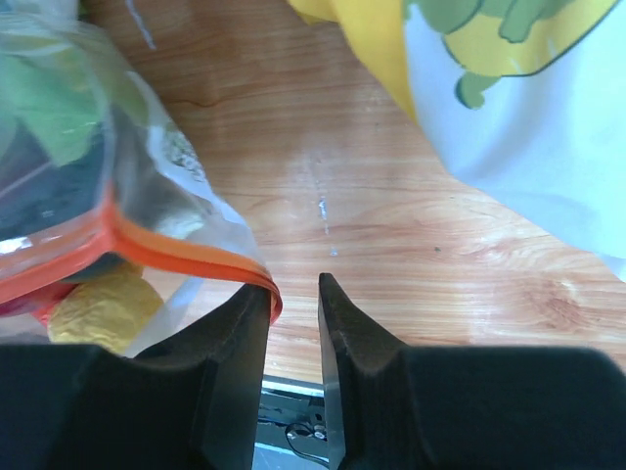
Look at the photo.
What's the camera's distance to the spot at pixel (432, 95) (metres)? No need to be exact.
approximately 0.12 metres
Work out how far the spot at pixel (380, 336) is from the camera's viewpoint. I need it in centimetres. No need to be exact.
approximately 9 centimetres
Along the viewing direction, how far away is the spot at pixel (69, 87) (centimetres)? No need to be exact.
approximately 15 centimetres
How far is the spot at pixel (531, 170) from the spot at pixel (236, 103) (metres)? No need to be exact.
approximately 0.15 metres
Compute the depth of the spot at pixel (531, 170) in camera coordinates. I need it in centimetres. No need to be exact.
approximately 12 centimetres
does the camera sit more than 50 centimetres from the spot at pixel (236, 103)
no
